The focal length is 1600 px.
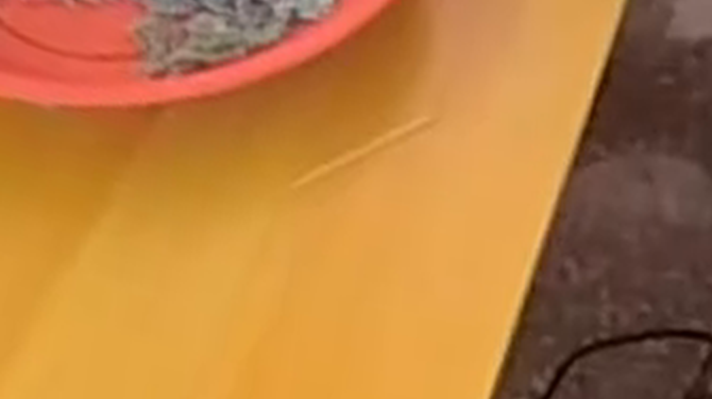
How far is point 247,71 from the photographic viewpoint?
1.515 ft

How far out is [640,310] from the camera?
3.632 feet

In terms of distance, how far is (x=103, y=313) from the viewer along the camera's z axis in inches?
16.77

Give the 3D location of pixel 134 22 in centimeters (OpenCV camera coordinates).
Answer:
(-7.0, -5.6, 50.2)

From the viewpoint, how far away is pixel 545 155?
0.473 m

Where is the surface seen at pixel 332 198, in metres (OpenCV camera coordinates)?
(-0.007, 0.000, 0.453)

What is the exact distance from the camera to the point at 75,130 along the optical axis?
0.447 metres

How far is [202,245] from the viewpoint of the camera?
0.439 meters

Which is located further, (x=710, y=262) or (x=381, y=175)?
(x=710, y=262)

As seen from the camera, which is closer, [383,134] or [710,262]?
[383,134]

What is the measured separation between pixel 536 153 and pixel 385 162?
1.79 inches

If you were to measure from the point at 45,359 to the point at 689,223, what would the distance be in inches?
31.56

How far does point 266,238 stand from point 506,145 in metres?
0.080

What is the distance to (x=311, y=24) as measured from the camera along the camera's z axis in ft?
1.589

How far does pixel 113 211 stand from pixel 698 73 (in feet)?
2.841

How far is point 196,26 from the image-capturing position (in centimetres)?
49.6

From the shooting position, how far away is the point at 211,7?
0.502 meters

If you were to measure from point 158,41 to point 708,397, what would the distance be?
0.295 metres

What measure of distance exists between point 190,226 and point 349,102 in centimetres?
6.1

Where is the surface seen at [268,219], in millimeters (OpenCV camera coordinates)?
(-24, 6, 446)
